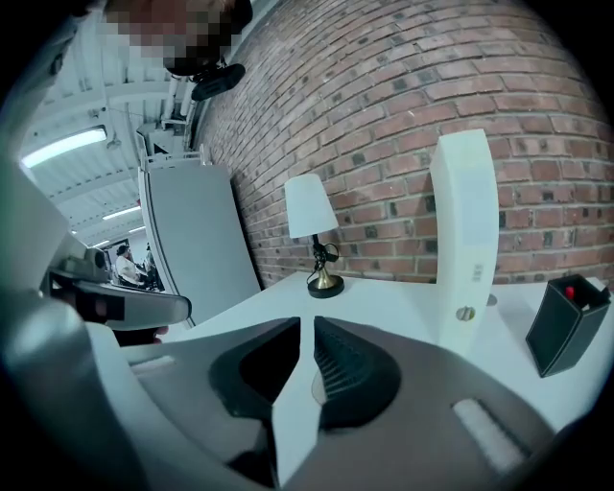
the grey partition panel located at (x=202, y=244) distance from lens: 29 in
